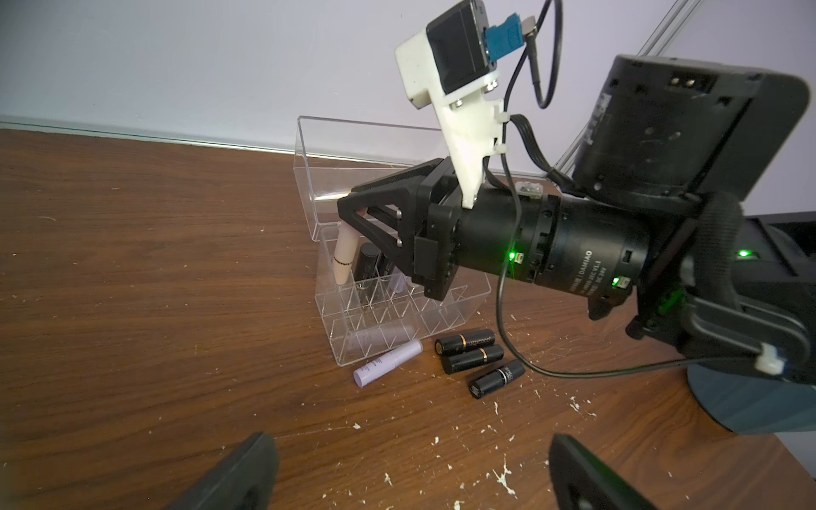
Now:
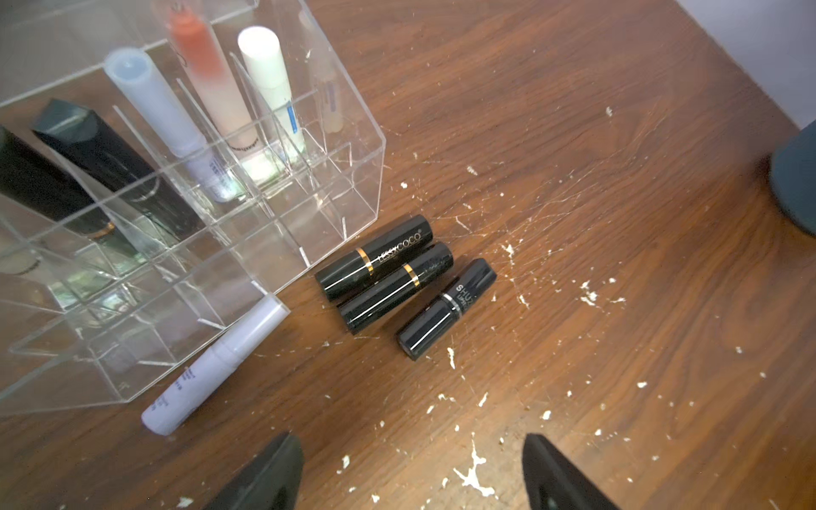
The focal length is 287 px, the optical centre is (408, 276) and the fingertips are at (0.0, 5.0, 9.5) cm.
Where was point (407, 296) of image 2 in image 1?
[479, 364]
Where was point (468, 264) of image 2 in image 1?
[511, 360]
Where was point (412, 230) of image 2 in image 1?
[487, 335]
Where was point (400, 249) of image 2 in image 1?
[479, 340]
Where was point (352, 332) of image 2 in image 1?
[448, 374]
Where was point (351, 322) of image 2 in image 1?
[454, 365]
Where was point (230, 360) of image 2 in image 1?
[394, 363]
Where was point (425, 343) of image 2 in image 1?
[487, 390]
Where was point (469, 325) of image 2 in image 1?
[506, 394]
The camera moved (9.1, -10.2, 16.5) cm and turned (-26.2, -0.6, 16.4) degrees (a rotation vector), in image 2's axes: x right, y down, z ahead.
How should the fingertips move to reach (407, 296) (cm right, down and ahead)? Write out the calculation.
In image 1: (479, 364)
Lens distortion: small, but non-square pixels can throw off triangulation
Depth ≈ 18.7 cm
Right of the camera = (x - centre x) * depth / focal length = (407 - 408) * 18.7 / 287 = -0.1 cm
Down from the camera = (y - centre y) * depth / focal length = (296 - 276) * 18.7 / 287 = 1.3 cm
Offset = (right, down, depth) - fingertips = (-0.1, 1.3, 18.7) - (0.0, 5.0, 9.5) = (-0.1, -3.7, 9.2) cm
Would the fingertips close on that exact spot? no
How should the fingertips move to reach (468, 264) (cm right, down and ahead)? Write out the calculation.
In image 1: (511, 360)
Lens distortion: small, but non-square pixels can throw off triangulation
Depth ≈ 19.8 cm
Right of the camera = (x - centre x) * depth / focal length = (468 - 408) * 19.8 / 287 = 4.1 cm
Down from the camera = (y - centre y) * depth / focal length = (264 - 276) * 19.8 / 287 = -0.8 cm
Offset = (right, down, depth) - fingertips = (4.1, -0.8, 19.8) - (0.0, 5.0, 9.5) = (4.1, -5.8, 10.3) cm
Would the fingertips close on that exact spot? no
